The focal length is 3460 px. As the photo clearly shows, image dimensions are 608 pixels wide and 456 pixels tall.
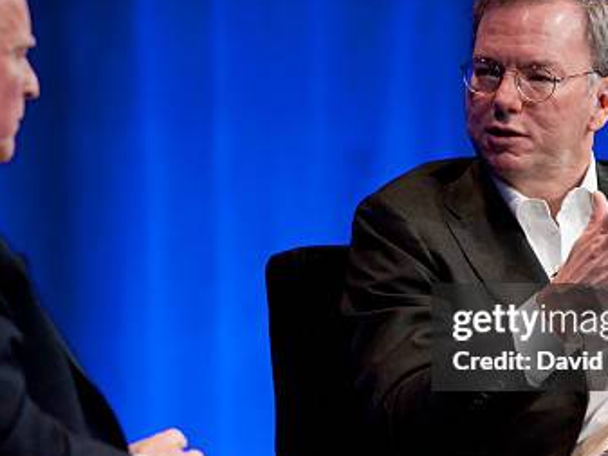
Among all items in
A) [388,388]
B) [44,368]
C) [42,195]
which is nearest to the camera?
[44,368]

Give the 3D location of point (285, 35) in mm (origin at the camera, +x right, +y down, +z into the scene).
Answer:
(-44, -466, 8350)

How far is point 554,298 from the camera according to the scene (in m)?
5.26

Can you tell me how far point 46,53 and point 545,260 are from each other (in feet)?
7.31

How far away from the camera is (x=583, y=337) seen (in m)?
5.39

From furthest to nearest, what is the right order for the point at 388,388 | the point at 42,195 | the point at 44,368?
the point at 42,195 → the point at 388,388 → the point at 44,368

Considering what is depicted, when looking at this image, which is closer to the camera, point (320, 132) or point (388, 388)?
point (388, 388)

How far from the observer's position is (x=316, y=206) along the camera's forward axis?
8430 millimetres

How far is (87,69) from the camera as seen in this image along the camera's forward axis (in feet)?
26.3

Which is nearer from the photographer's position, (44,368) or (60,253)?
(44,368)

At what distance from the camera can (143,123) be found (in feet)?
26.6

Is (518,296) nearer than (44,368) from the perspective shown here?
No

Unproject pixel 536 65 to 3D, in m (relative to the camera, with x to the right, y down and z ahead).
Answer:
(0.41, -0.29, 6.07)

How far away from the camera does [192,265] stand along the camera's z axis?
27.0 feet

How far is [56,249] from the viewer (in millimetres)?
8068

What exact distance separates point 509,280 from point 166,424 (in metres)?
2.52

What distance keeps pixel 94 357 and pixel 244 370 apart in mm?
401

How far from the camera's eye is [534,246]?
6.02m

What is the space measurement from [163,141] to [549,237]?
2.28 metres

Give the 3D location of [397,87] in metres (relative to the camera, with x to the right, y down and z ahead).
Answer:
(0.23, -0.35, 8.52)

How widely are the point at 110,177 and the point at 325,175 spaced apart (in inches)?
24.3

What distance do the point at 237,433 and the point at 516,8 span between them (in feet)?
8.02

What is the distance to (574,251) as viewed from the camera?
5204 mm
